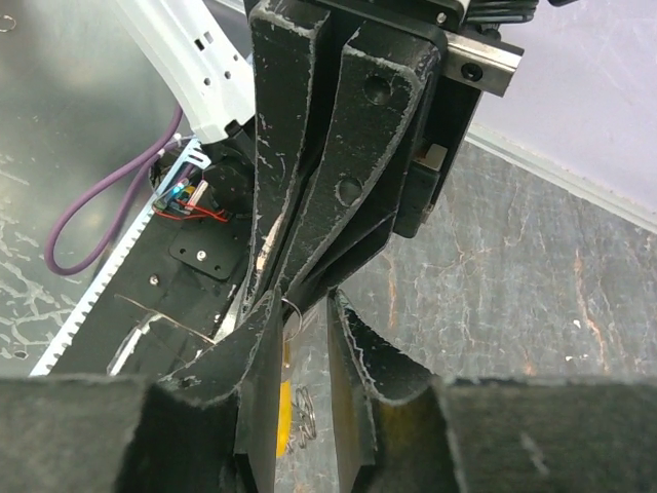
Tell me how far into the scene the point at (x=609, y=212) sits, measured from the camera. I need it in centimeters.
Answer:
62.4 cm.
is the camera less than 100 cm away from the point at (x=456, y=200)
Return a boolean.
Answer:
True
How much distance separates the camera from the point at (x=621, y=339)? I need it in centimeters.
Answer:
Roughly 55.0 cm.
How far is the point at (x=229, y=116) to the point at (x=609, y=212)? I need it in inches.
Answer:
Around 21.4 in, point to point.
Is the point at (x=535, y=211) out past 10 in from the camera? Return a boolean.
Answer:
True
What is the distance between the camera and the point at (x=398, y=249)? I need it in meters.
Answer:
About 0.524 m from the camera.
